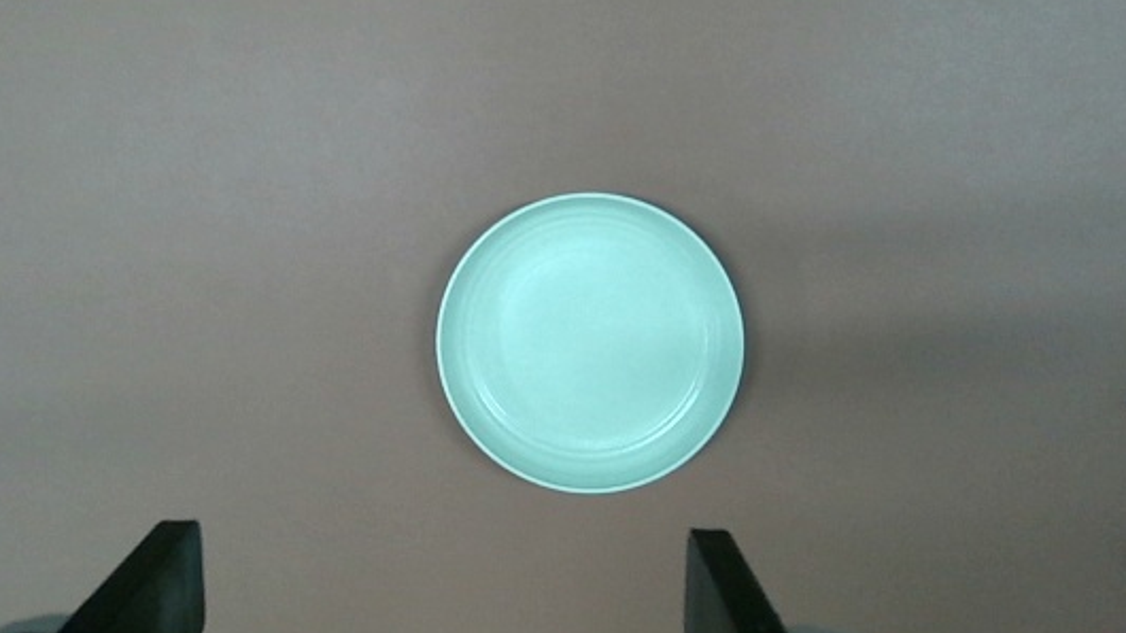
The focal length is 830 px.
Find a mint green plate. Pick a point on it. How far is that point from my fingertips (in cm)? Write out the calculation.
Where the fingertips would meet: pixel (445, 569), depth ≈ 16.4 cm
Mint green plate: pixel (587, 343), depth ≈ 56.0 cm
Forward = object depth − fingertip depth = 56.0 − 16.4 = 39.6 cm
Right of the fingertips ≈ 7.1 cm
Down from the fingertips ≈ -0.4 cm
Total distance = √(forward² + right² + down²) = √(39.6² + 7.1² + (-0.4)²) = 40.2 cm
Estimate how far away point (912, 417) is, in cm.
55.2
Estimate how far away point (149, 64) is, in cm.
57.0
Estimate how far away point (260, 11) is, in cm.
56.0
